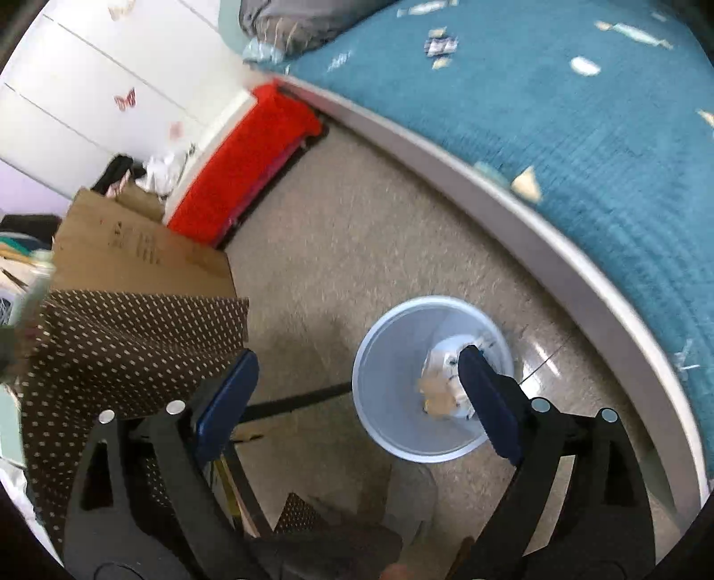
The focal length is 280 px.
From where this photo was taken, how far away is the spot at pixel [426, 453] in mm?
326 millimetres.
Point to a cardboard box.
[133, 254]
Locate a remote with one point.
I can't find the remote in this picture.
